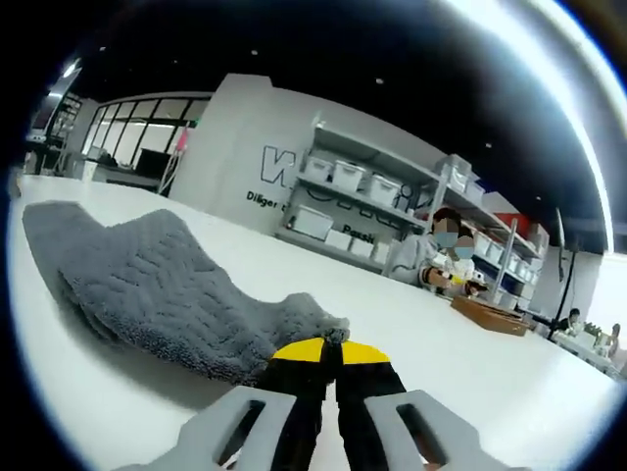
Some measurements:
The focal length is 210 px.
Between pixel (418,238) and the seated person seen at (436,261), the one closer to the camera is the seated person seen at (436,261).
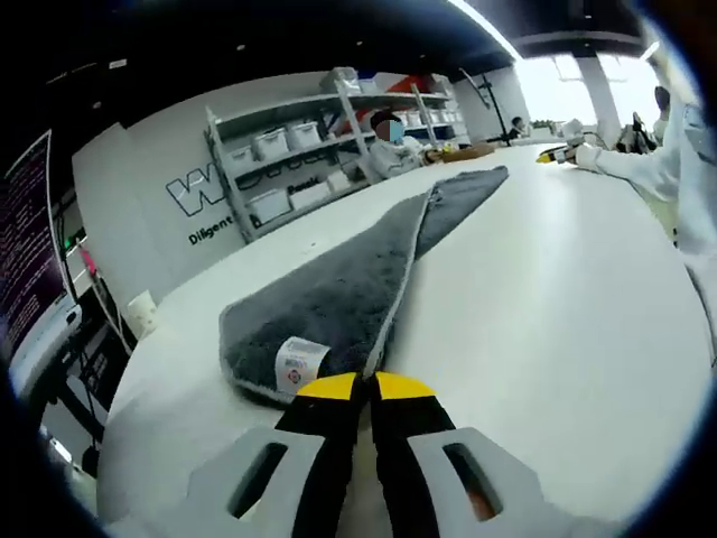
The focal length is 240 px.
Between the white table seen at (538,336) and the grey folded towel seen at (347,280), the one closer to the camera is the white table.
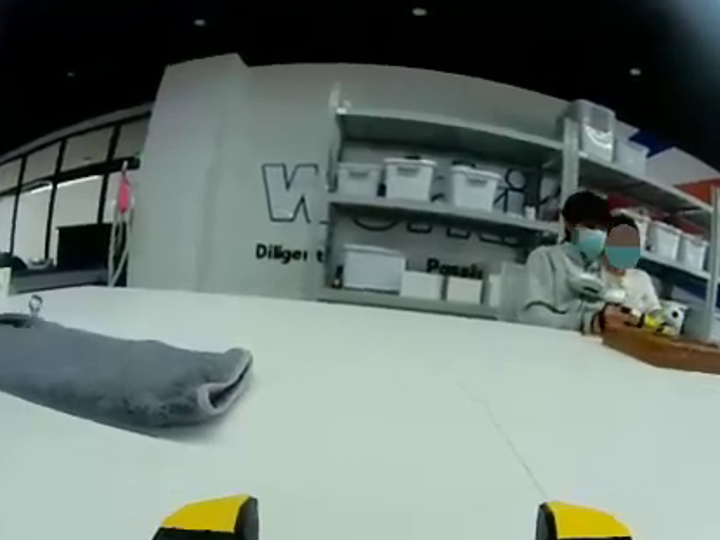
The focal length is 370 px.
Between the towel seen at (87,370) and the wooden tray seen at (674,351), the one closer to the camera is the towel.
